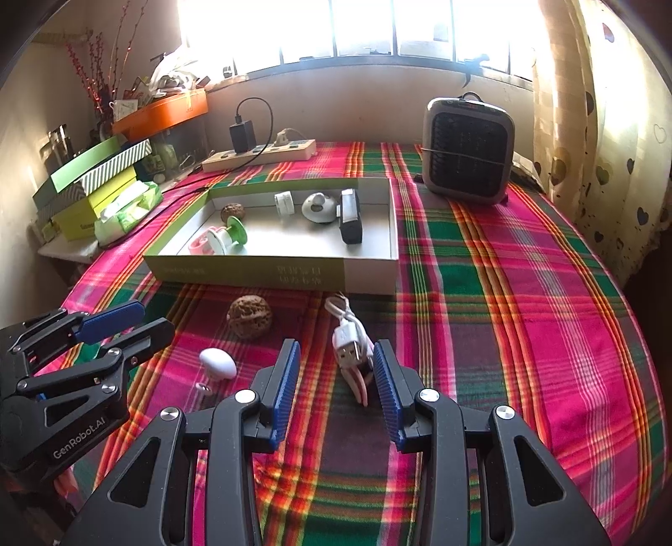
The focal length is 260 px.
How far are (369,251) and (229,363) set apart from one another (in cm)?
15.2

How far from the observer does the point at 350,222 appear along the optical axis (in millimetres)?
226

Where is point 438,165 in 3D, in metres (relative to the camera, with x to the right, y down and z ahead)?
(0.129, -0.144, 0.279)

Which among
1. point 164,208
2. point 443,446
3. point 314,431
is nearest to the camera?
point 443,446

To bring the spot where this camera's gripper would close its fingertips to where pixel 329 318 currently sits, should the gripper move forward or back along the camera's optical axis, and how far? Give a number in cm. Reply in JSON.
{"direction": "forward", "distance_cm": 5.6}

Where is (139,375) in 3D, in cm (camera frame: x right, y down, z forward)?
(-15.6, 7.5, 15.4)

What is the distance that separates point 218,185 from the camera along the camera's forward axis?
1.370ft

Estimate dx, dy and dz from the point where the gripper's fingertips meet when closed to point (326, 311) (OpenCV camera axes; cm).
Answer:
(-0.6, -1.4, 6.0)

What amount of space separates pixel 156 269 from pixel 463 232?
0.32m

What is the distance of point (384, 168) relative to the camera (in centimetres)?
39.6

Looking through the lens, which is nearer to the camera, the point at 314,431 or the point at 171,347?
the point at 314,431

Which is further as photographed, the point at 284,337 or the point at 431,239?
the point at 431,239

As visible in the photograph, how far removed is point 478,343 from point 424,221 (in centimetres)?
15.7

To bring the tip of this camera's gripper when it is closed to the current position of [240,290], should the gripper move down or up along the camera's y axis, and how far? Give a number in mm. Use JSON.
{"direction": "up", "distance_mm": 29}

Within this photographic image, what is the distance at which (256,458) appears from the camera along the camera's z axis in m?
0.12

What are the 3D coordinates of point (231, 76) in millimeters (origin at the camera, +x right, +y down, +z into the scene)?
(-283, -565, 501)

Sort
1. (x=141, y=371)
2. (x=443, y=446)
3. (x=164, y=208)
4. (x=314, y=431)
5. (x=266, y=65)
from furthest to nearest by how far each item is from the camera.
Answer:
(x=266, y=65) → (x=164, y=208) → (x=141, y=371) → (x=314, y=431) → (x=443, y=446)

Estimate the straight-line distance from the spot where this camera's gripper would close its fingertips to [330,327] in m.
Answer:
0.05

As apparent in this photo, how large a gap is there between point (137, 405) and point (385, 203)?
1.043 ft

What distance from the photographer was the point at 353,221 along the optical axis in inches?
8.88

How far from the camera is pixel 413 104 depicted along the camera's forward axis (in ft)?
1.54

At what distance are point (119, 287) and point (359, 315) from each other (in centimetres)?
28.6

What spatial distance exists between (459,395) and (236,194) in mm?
326

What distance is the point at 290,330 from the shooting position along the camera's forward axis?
0.18m

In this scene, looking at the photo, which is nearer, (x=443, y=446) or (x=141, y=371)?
(x=443, y=446)

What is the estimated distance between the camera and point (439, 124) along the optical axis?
0.25 m

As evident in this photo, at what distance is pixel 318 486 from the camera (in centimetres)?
10.3
